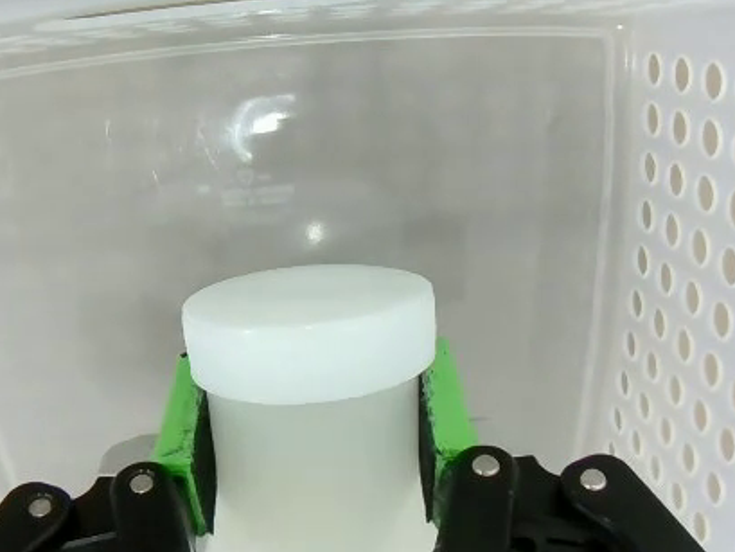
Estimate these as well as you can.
Is it the spot at <608, 268> or the spot at <177, 495> that's farther from the camera?
(1) the spot at <608, 268>
(2) the spot at <177, 495>
Answer: (1)
Let me know the depth of the spot at <504, 525>.
(1) 0.045 meters
(2) 0.023 meters
(3) 0.090 meters
Answer: (3)
Give the depth of the spot at <205, 175> relative to the camera.
(1) 0.075 meters
(2) 0.162 meters
Answer: (2)
The spot at <232, 168> — depth?
(1) 0.161 meters
(2) 0.074 meters
Answer: (1)
What's the z-distance of the spot at <153, 329> from the camera?
(1) 0.175 meters
(2) 0.262 meters
(3) 0.117 meters
Answer: (1)
Is the spot at <148, 227> nearer than 0.4 meters to the camera or not?
(1) No
(2) Yes
Answer: (2)
